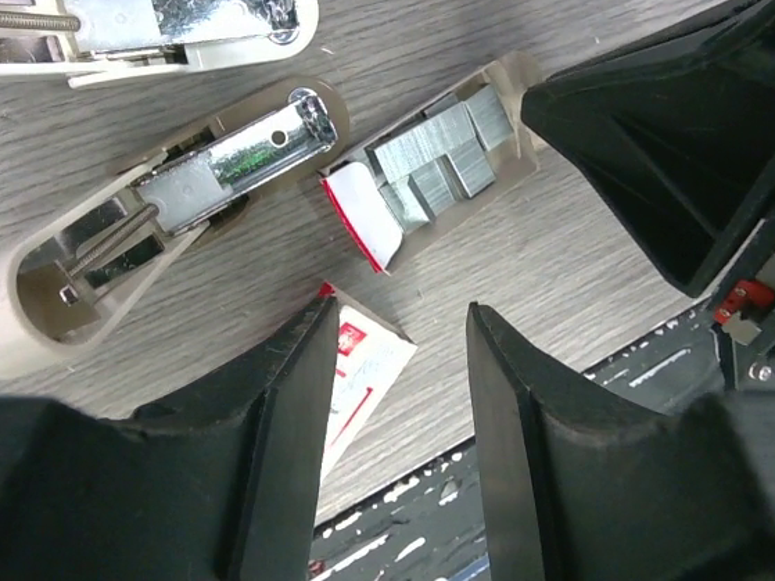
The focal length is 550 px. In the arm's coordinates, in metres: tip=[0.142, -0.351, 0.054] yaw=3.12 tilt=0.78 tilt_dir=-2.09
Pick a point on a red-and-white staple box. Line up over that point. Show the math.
Red-and-white staple box: pixel (359, 359)
Spot straight below the gripper: (350, 277)
Offset right in the picture ≈ -0.003 m
Offset up in the picture ≈ -0.023 m
Picture right, in the arm's axes = (cos(yaw), sin(yaw)) = (cos(3.12), sin(3.12)) = (-1.000, 0.022)
Picture up, in the arm's axes = (-sin(yaw), cos(yaw)) = (-0.022, -1.000)
Move = offset right * picture right + offset up * picture up = -0.003 * (-1.000, 0.022) + (-0.023) * (-0.022, -1.000) = (0.004, 0.023) m
New position = tip + move = (0.142, -0.351) + (0.004, 0.023) = (0.146, -0.328) m
Distance to move = sqrt(0.004^2 + 0.023^2) = 0.023 m
Lined up already (within 0.02 m)? 0.023 >= 0.02, so no
